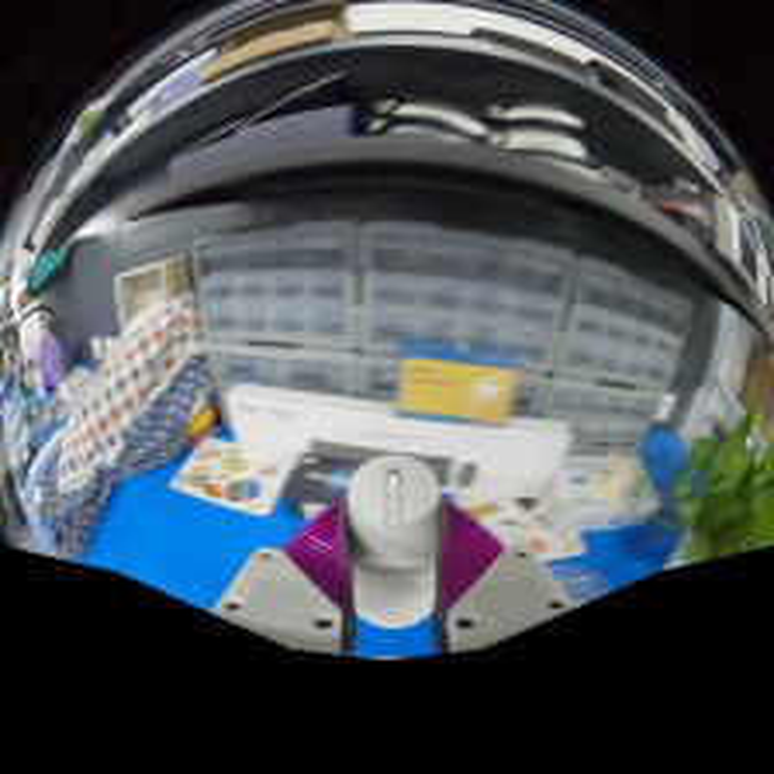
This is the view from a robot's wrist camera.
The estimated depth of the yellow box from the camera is 37cm.
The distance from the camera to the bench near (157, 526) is 33cm.
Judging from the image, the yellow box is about 14cm long.
